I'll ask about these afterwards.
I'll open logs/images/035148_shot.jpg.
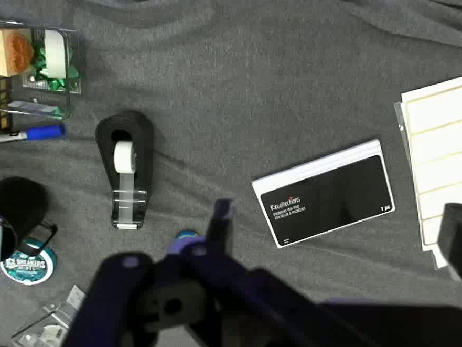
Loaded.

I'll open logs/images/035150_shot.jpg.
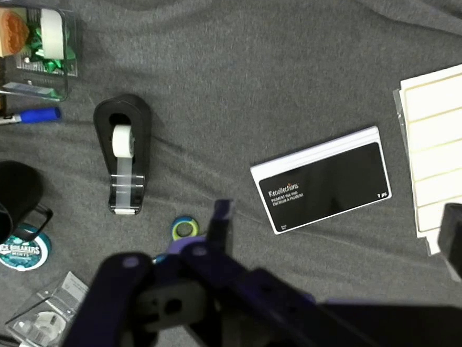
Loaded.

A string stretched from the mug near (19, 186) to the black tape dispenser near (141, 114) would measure 191 millimetres.
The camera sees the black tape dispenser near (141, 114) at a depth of 501 millimetres.
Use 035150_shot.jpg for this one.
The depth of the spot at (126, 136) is 500 millimetres.
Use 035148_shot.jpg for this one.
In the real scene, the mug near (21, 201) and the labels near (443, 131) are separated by 596 millimetres, point to point.
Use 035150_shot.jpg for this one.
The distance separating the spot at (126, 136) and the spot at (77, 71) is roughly 111 millimetres.
